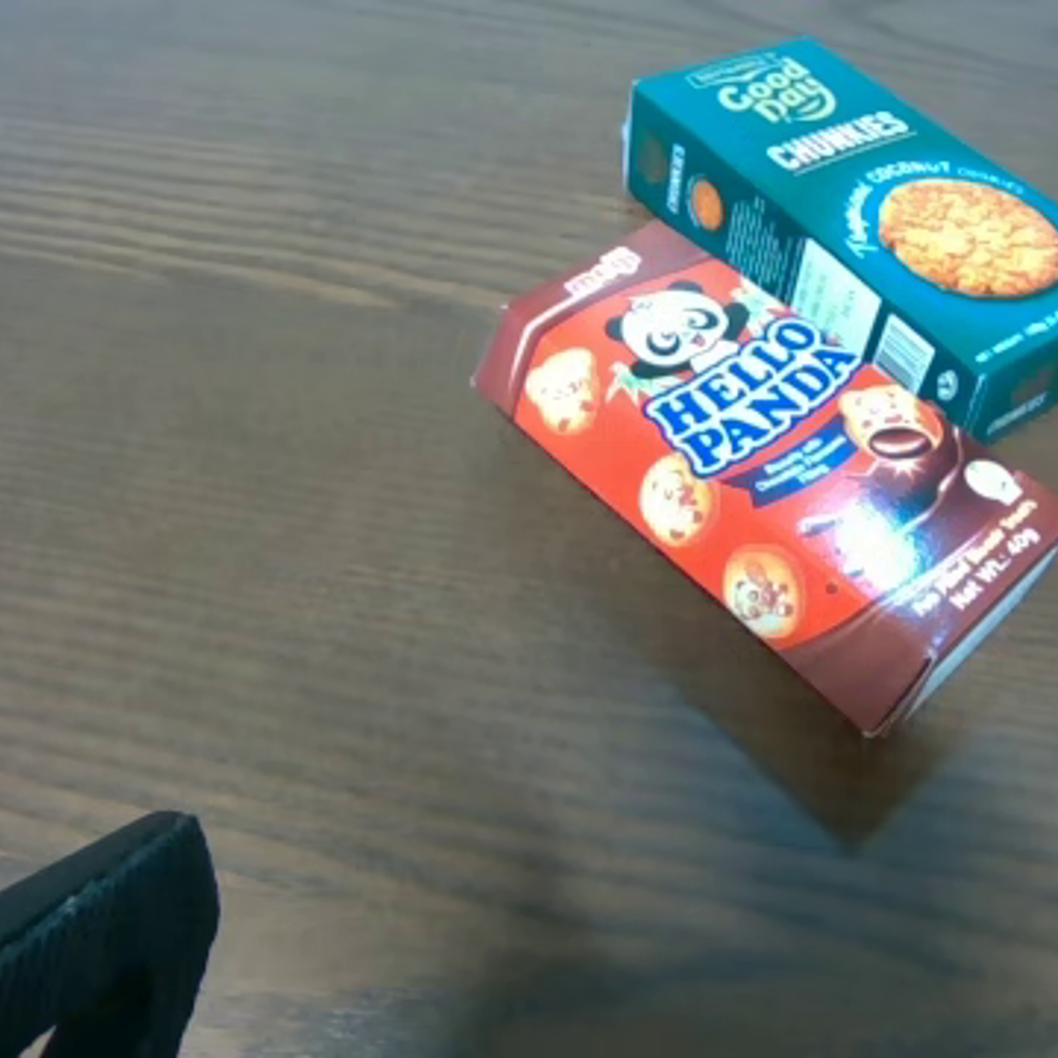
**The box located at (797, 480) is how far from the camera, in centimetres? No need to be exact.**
22 cm

